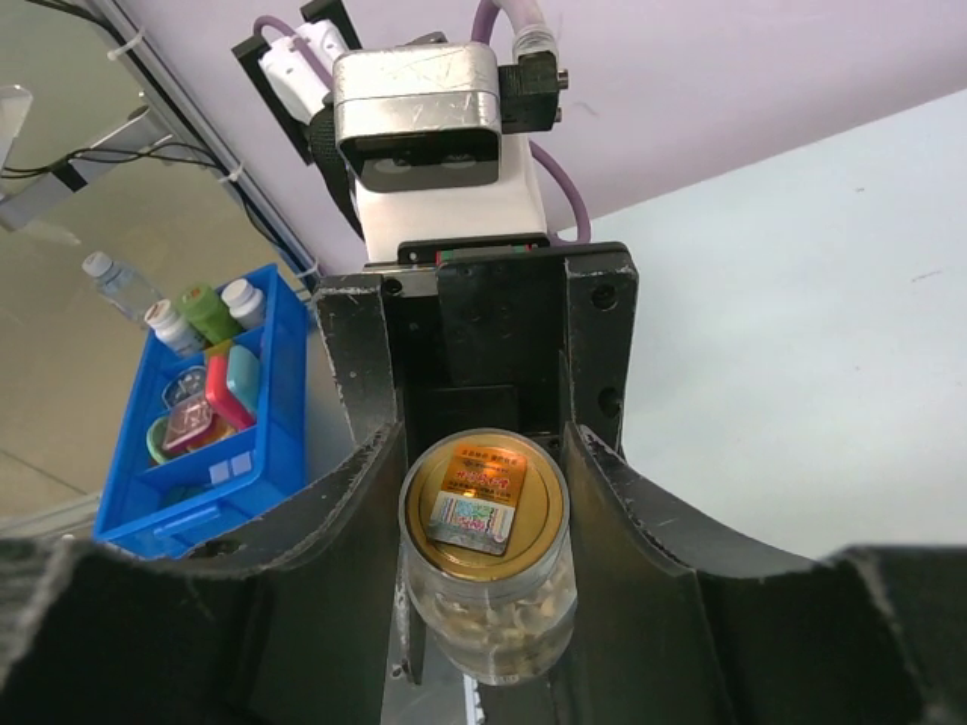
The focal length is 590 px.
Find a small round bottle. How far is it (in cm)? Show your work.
Position in the image: (173, 331)
Edges: (151, 307), (195, 353)
Size in pixels = sqrt((195 - 151)**2 + (353 - 307)**2) = 64 px
Actual size ~ 8.0 cm
Depth = focal length * actual size / size in pixels = 590 * 8.0 / 64 = 73.8 cm
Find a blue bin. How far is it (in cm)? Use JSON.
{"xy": [257, 464], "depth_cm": 57.3}
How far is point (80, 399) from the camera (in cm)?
93.2
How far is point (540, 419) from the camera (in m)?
0.220
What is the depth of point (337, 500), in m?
0.093
